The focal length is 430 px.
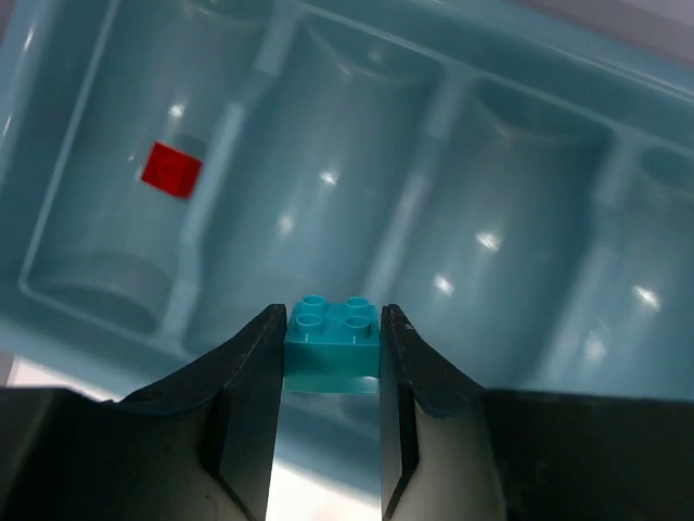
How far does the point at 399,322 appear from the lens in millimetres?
124

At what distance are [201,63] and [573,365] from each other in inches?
13.96

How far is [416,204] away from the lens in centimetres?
25.2

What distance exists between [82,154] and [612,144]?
0.360m

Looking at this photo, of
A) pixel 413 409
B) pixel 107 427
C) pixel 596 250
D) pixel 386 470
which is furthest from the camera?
pixel 596 250

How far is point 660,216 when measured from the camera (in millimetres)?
310

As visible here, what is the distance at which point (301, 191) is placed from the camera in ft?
1.035

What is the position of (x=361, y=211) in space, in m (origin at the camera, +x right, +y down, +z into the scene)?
(0.014, -0.042, 0.317)

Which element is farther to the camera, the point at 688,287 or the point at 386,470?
the point at 688,287

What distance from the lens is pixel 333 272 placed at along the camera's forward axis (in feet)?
1.054

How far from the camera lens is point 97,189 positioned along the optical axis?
0.311 meters

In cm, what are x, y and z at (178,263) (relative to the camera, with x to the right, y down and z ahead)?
(-10.4, -0.3, 26.9)

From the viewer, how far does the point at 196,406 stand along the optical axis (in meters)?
0.064

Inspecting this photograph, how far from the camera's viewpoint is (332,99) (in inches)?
12.25

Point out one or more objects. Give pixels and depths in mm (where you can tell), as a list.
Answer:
- teal brick (333, 326): 134 mm
- red brick (171, 170): 310 mm
- tray (418, 206)

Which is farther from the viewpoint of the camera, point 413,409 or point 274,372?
point 274,372

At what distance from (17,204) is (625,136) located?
1.292ft

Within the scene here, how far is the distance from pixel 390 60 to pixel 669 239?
243 mm
